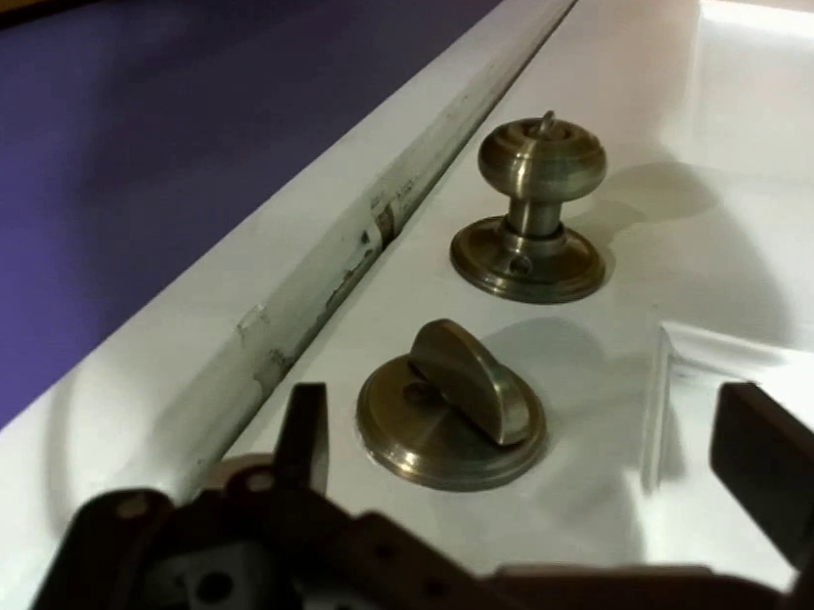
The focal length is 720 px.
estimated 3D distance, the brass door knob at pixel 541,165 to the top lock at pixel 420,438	13 centimetres.
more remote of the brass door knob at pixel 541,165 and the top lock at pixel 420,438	The brass door knob.
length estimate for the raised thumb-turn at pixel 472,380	5 centimetres.
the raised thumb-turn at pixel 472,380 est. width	2 centimetres.
